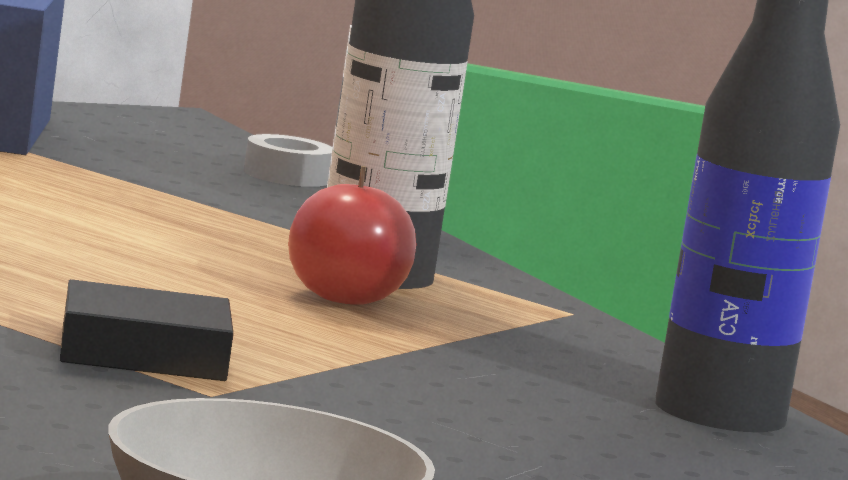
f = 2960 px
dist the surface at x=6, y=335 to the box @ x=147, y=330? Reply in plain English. Roughly 0.07m in a straight line.
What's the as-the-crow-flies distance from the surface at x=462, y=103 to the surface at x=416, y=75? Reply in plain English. ~1.32m
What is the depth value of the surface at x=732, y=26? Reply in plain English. Approximately 5.19m.
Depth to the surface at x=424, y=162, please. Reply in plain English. It's 1.47m away.
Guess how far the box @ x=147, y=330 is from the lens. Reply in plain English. Depth: 1.25m.
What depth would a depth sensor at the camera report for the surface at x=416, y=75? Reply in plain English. The camera is 1.45m from the surface at x=416, y=75.
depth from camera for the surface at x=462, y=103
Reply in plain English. Close to 2.78m.
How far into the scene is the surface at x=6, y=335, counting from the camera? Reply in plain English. About 1.28m from the camera.
